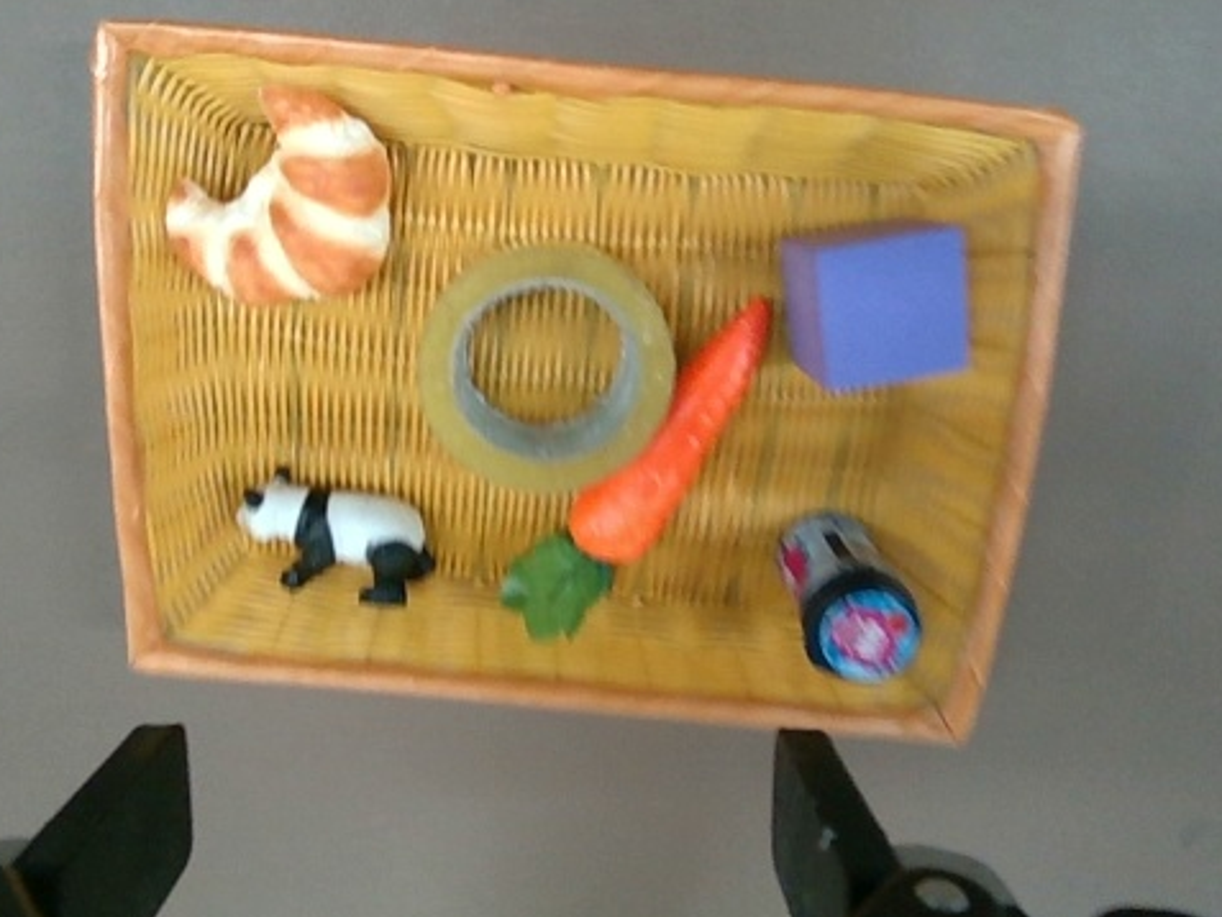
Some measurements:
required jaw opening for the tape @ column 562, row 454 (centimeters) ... 11.1
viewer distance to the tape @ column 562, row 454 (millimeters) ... 451
